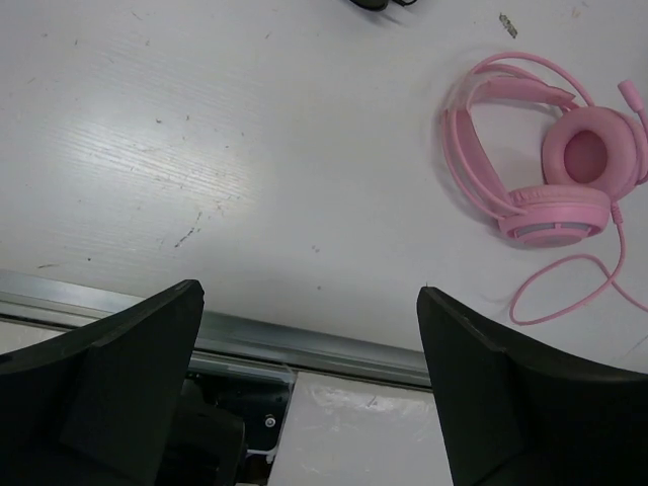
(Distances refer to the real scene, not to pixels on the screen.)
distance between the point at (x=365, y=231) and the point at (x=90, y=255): 263 mm
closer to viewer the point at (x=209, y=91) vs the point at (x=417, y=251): The point at (x=209, y=91)
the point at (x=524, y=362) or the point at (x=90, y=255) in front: The point at (x=524, y=362)
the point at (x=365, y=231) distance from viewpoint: 422 mm
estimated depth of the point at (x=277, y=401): 403 mm
